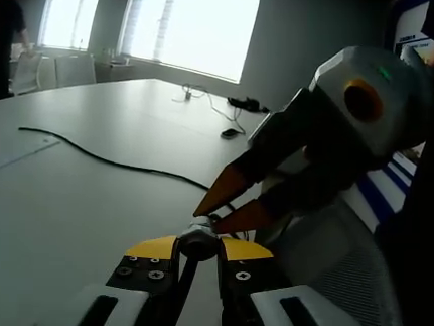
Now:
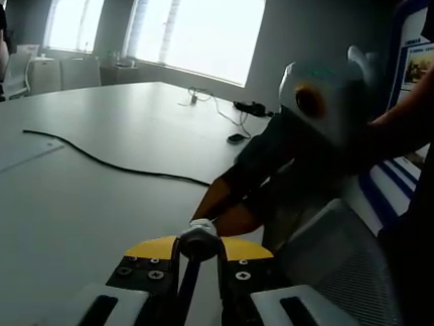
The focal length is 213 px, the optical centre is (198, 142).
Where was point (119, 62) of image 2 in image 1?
[113, 59]
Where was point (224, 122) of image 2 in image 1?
[217, 118]
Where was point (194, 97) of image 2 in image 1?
[188, 93]
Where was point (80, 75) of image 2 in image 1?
[75, 72]
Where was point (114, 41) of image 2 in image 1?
[108, 39]
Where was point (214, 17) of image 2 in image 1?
[209, 14]
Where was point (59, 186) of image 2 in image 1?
[56, 181]
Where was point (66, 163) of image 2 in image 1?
[62, 158]
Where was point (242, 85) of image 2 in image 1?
[236, 81]
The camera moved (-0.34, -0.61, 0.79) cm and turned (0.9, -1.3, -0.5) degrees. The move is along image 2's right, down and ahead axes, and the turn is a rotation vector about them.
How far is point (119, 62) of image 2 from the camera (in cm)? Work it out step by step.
Match in image 1: (113, 59)
Lens distortion: too large to triangulate
Depth: about 270.0 cm
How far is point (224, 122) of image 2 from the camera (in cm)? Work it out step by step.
Match in image 1: (217, 118)
Lens distortion: small
Without the rotation = (217, 118) rotated by (-0.9, 1.3, 0.5) degrees = (222, 122)
Disparity in x = 222 - 224 = -2 px, too small to triangulate
Depth: about 119.4 cm
